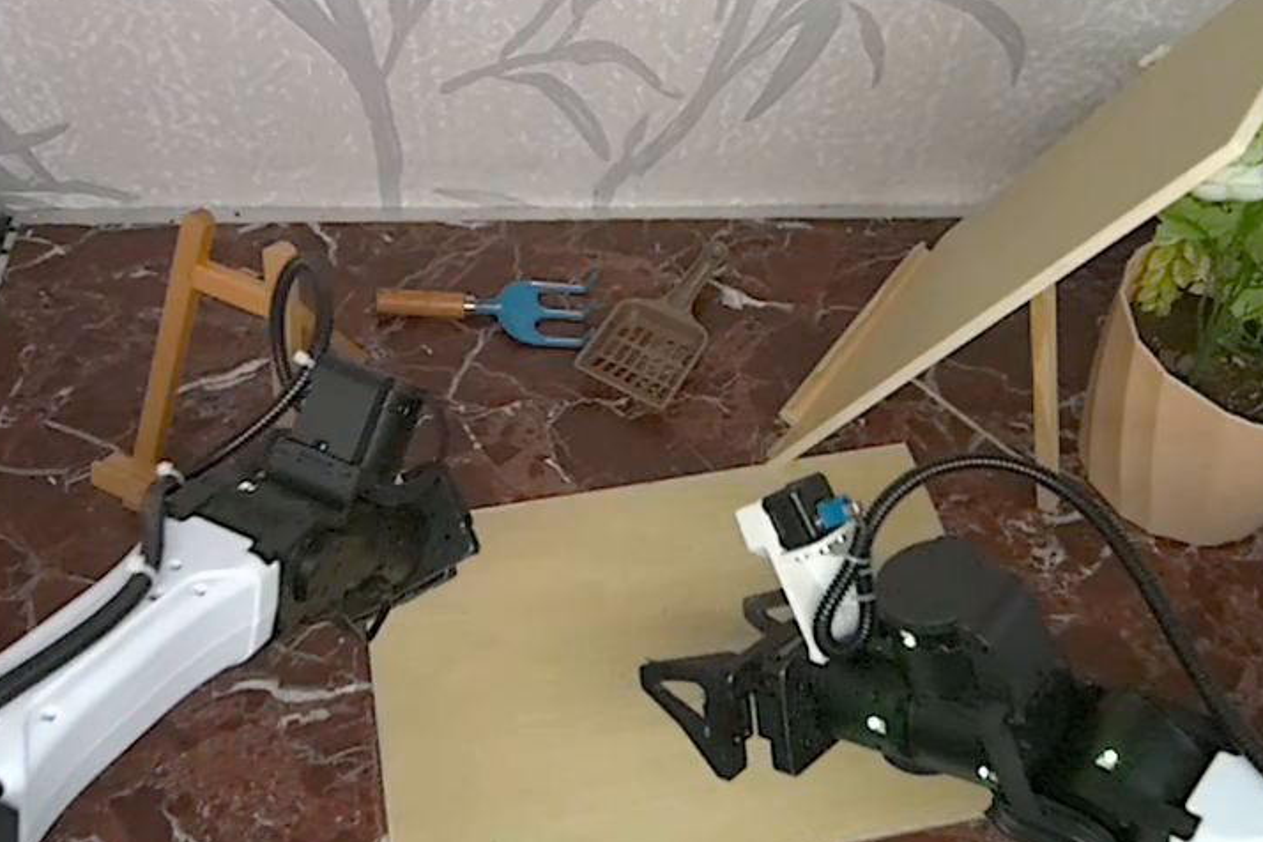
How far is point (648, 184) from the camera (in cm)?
124.9
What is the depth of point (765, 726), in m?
0.69
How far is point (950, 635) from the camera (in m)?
0.58
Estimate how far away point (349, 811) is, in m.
0.88
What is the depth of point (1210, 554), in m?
1.00
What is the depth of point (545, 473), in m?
1.05
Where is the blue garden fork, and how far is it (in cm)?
(522, 306), 116.0 cm
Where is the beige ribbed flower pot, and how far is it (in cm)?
(1203, 421), 86.9 cm
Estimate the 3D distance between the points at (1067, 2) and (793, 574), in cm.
65.5
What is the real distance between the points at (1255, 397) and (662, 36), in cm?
54.6
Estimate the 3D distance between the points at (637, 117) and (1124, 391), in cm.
48.4
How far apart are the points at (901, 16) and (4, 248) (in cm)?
84.9
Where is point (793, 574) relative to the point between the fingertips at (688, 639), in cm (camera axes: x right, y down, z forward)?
4.7, -5.4, -8.0
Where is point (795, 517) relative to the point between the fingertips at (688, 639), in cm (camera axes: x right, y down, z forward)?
4.5, -8.6, -9.6
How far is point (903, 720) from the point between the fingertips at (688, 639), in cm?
15.3
